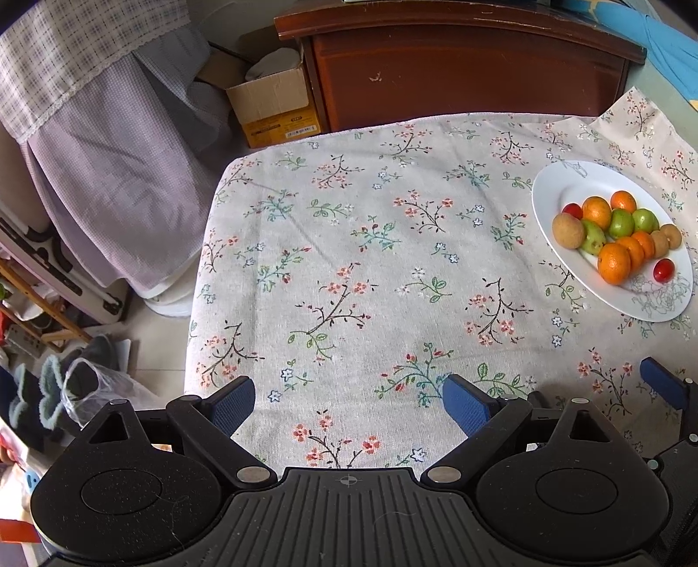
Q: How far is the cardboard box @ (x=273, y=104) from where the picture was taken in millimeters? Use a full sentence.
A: From the viewpoint of this photo, the cardboard box @ (x=273, y=104) is 430 millimeters away.
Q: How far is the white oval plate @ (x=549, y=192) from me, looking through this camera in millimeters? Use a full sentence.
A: Seen from the camera, the white oval plate @ (x=549, y=192) lies at a depth of 262 millimeters.
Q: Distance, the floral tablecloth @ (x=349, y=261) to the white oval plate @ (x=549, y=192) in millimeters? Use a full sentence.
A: The white oval plate @ (x=549, y=192) lies at a distance from the floral tablecloth @ (x=349, y=261) of about 210 millimeters.
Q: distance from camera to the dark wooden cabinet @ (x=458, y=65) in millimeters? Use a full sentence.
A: From where the picture was taken, the dark wooden cabinet @ (x=458, y=65) is about 290 millimeters away.
